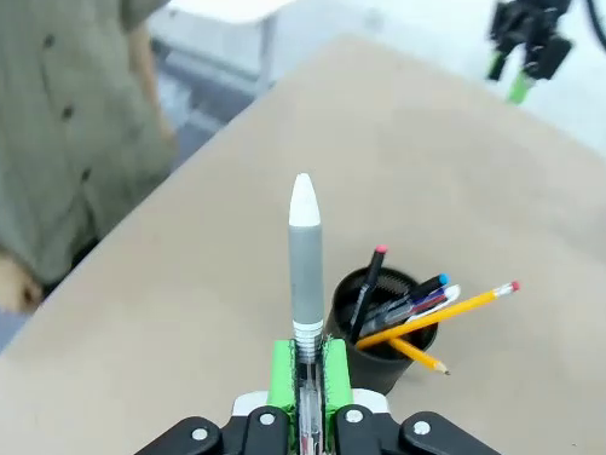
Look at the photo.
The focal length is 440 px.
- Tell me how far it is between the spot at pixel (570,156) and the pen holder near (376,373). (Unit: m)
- ~0.599 m.
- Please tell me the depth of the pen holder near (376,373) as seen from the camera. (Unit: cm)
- ~30.8 cm.
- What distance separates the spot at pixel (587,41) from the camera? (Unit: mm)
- ~1248 mm.
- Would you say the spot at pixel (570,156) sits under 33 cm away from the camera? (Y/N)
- N.
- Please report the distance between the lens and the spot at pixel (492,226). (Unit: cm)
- ~52.4 cm.
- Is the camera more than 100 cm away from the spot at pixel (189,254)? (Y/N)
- N.
